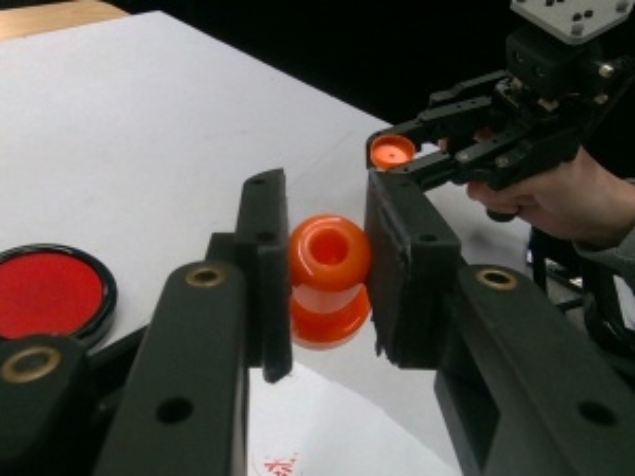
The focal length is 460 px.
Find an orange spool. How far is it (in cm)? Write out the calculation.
Location: (329, 254)
Opposite edges: (329, 216), (329, 345)
Size in pixels = 345 − 216 = 129 px
Real size ≈ 3.0 cm
Distance from the camera = focal length × real size ÷ size in pixels = 460 × 3.0 ÷ 129 = 10.7 cm
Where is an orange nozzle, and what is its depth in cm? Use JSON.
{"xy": [392, 149], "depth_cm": 28.8}
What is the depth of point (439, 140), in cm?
32.4
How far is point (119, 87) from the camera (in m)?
0.41
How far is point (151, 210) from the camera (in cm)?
30.3
